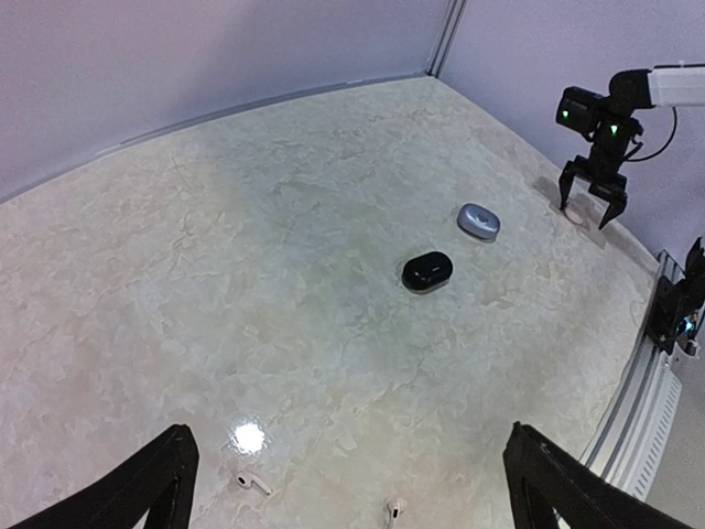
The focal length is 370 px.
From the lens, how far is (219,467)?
0.889 ft

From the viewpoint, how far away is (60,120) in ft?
1.31

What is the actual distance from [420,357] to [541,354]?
0.541 feet

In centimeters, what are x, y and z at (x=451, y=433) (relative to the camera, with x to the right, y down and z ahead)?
(9.9, 17.0, 33.1)

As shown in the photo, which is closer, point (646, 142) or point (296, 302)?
point (296, 302)

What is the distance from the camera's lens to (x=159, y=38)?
1.399 ft

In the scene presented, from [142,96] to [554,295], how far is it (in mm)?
673

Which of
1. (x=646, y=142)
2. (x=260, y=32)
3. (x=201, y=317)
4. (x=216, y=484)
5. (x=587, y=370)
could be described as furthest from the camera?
(x=646, y=142)

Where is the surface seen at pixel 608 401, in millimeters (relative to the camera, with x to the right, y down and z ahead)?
(335, 184, 383)

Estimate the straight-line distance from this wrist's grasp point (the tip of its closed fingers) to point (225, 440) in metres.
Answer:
0.25

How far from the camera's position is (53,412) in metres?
0.25

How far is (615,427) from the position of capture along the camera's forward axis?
0.36 m

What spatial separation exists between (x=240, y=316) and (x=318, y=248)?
0.13 m

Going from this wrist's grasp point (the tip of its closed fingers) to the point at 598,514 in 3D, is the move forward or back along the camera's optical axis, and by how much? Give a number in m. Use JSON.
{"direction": "back", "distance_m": 0.043}

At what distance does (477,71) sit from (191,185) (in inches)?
29.39

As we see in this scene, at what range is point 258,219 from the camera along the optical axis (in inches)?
17.62

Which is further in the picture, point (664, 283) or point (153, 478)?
point (664, 283)

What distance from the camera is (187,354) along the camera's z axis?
1.074 feet

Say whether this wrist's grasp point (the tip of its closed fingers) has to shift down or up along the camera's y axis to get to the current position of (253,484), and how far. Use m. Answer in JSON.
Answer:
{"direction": "down", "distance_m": 0.135}

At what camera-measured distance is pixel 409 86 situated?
0.79 meters

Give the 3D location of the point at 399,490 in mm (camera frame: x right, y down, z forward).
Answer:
(44, 205, 288)

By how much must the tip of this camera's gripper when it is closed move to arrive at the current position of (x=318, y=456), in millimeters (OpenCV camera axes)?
(-27, 119, 204)

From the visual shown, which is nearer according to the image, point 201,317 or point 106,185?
point 201,317

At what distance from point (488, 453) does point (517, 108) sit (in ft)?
2.54

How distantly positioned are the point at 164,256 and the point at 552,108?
824mm

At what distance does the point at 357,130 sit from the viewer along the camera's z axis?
61.5cm

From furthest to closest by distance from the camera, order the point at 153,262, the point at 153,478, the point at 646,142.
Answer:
1. the point at 646,142
2. the point at 153,262
3. the point at 153,478
